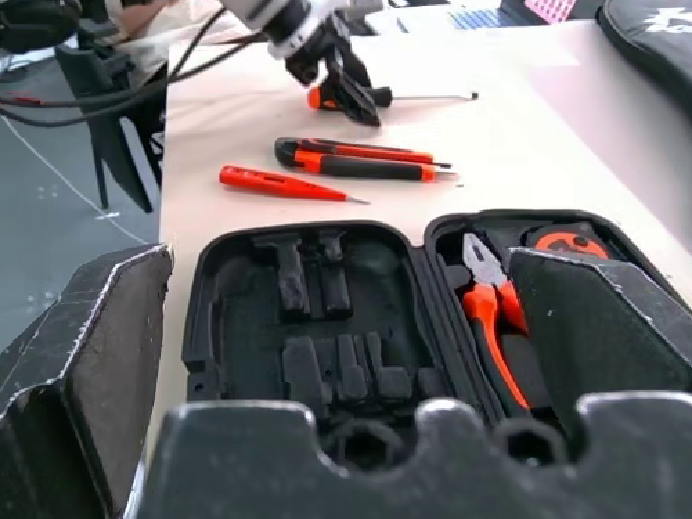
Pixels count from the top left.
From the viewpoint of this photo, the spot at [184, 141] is 48.9 centimeters away.
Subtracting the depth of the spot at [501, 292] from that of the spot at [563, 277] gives -24.7 centimeters.
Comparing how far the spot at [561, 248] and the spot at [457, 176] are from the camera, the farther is the spot at [457, 176].
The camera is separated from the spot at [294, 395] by 28.0 centimeters.
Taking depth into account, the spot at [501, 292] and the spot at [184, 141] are 31.2 centimeters apart.
